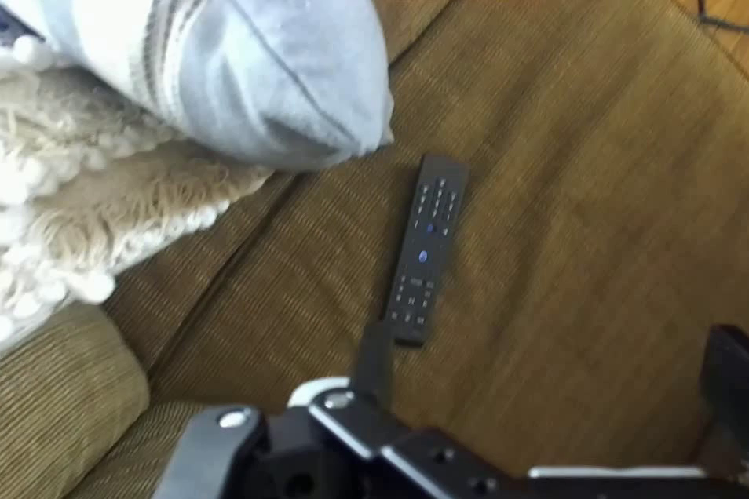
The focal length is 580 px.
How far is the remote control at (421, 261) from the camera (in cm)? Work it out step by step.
Physical size ≈ 17.6 cm
Endpoints: (401, 342), (448, 158)
Size in pixels = √((448 - 401)² + (342 - 158)²) = 190 px
Distance = focal length · physical size / size in pixels = 580 · 17.6 / 190 = 53.7 cm
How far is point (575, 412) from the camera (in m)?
0.591
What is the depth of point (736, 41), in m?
1.204
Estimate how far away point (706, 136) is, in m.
0.606
